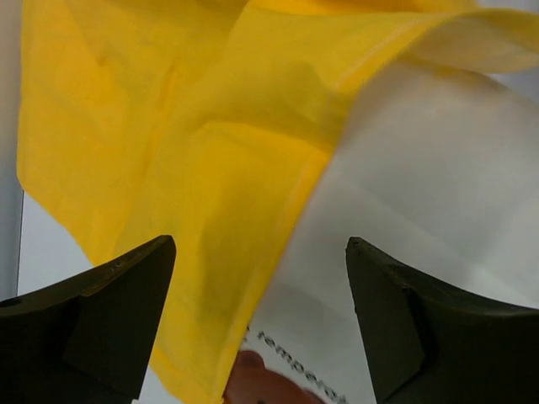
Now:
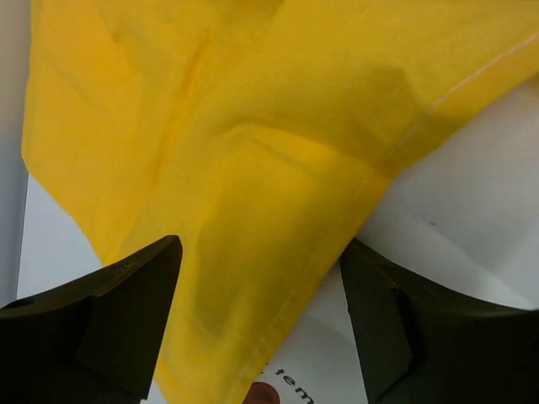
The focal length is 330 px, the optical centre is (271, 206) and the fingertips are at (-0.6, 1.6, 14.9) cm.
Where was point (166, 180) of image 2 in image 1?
[152, 182]
